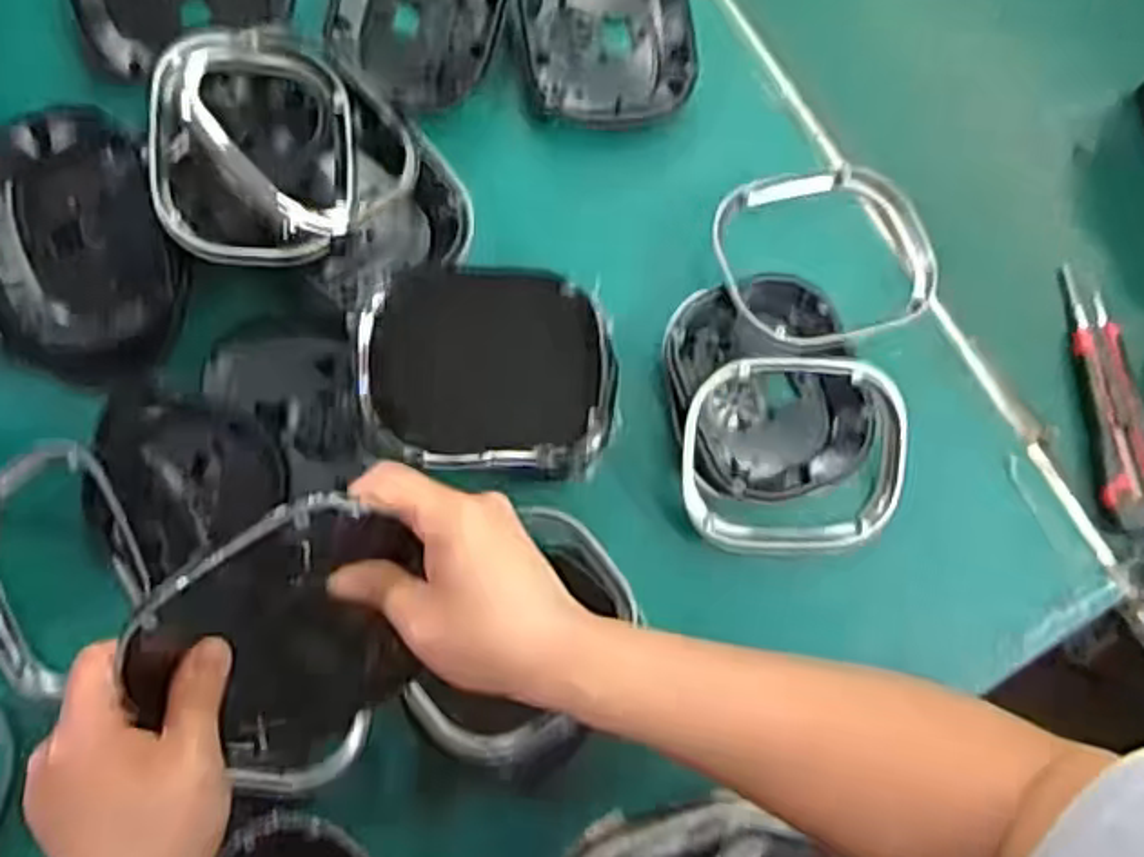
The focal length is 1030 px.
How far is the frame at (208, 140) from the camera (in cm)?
64.7
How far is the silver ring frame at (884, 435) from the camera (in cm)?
65.0
